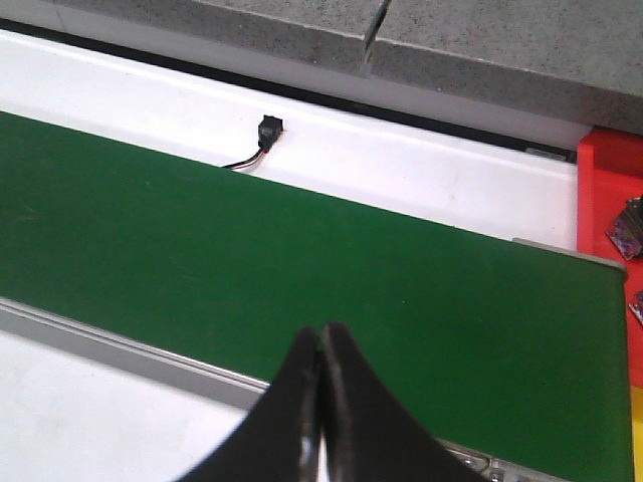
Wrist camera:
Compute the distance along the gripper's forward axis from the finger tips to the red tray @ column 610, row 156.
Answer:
The red tray @ column 610, row 156: 35.6cm.
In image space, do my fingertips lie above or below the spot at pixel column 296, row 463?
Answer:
In the shot, the fingertips are above the spot at pixel column 296, row 463.
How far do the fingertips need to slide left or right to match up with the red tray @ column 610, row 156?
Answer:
My estimate is 27.1cm to the right.
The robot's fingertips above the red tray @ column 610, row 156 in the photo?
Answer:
No.
